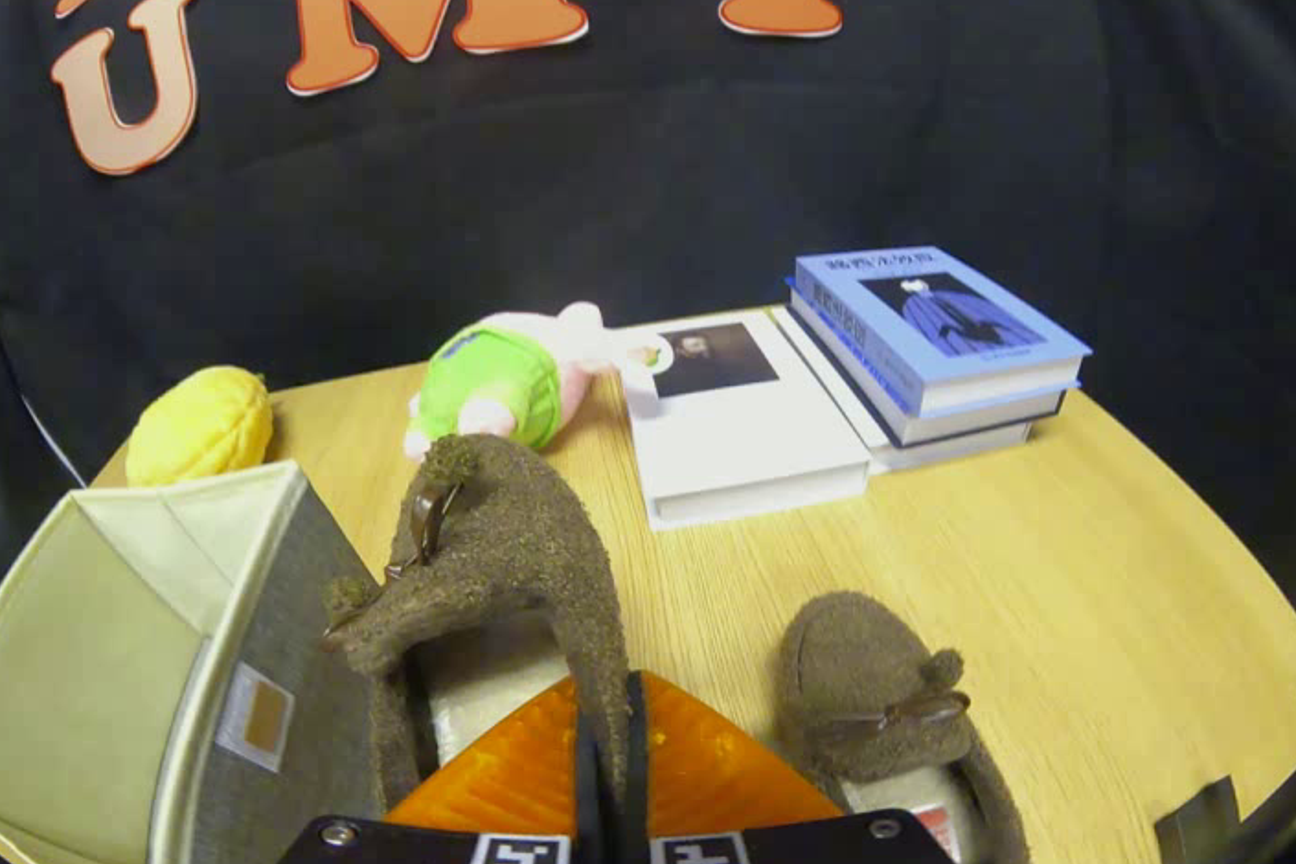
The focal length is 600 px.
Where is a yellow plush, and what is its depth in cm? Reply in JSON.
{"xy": [201, 436], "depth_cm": 44.8}
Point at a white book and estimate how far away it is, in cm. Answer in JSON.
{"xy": [749, 445], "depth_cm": 41.7}
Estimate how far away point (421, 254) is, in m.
0.693
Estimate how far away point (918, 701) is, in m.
0.194
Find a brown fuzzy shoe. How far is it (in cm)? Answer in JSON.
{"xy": [870, 703], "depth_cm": 20.5}
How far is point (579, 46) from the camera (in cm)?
54.8
